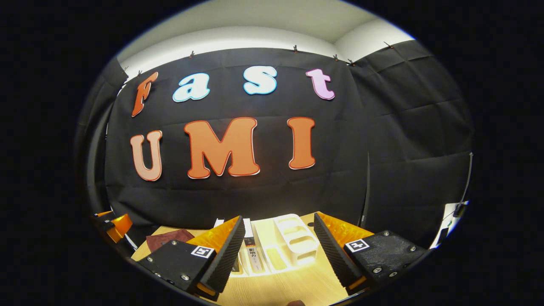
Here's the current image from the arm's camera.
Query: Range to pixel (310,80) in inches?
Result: 28.7
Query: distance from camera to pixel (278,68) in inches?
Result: 25.9
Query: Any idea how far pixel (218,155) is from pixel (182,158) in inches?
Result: 7.5
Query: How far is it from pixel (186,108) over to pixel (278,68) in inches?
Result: 22.9
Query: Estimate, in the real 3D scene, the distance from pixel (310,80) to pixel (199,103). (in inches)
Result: 26.7
